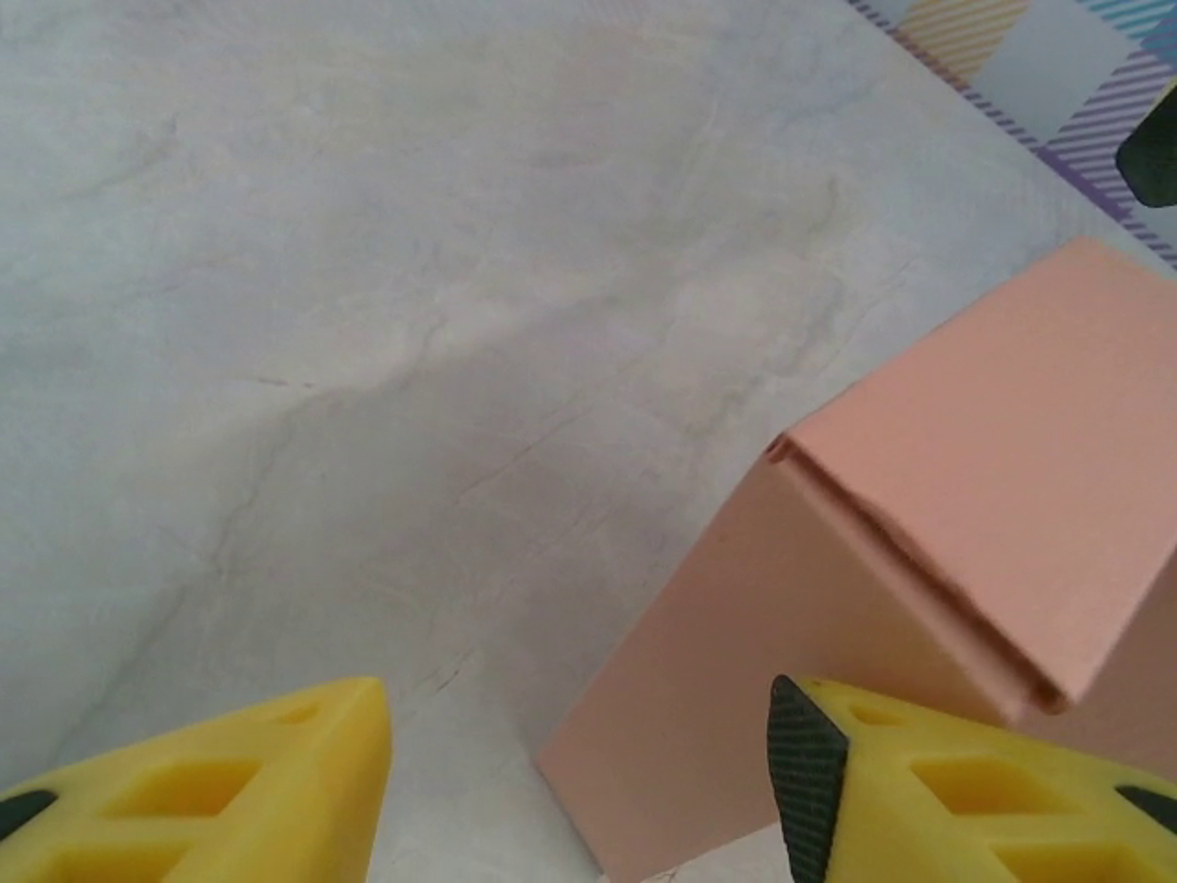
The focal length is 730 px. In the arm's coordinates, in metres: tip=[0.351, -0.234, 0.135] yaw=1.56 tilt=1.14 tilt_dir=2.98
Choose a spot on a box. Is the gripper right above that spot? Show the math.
Box: at (957, 534)
Spot straight below the gripper: (444, 854)
Gap right in the picture ≈ 0.036 m
Gap up in the picture ≈ 0.014 m
Picture right, in the arm's axes = (cos(yaw), sin(yaw)) = (cos(1.56), sin(1.56)) = (0.011, 1.000)
Picture up, in the arm's axes = (-sin(yaw), cos(yaw)) = (-1.000, 0.011)
Move = gap right × picture right + gap up × picture up = 0.036 × (0.011, 1.000) + 0.014 × (-1.000, 0.011) = (-0.014, 0.036) m
Target = tip + move = (0.351, -0.234) + (-0.014, 0.036) = (0.337, -0.198) m
Distance to move = √((-0.014)² + 0.036²) = 0.039 m
Lined up (within 0.02 m)? 0.039 ≥ 0.02, so no
